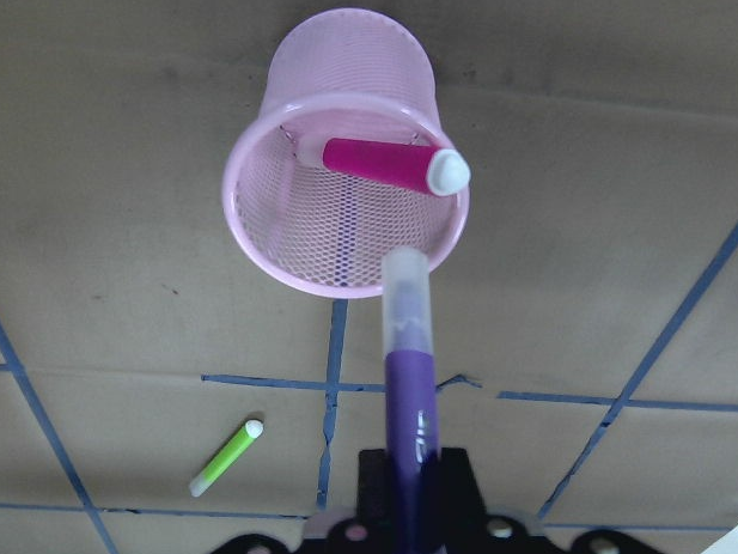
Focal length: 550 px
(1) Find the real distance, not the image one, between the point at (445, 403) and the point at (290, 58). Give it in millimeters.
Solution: 314 mm
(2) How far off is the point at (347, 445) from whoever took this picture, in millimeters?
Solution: 495 mm
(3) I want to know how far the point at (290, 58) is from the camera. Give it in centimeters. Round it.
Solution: 22 cm
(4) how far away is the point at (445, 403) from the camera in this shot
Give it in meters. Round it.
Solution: 0.45 m
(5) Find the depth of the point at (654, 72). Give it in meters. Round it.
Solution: 0.26 m
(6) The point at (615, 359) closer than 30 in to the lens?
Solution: yes
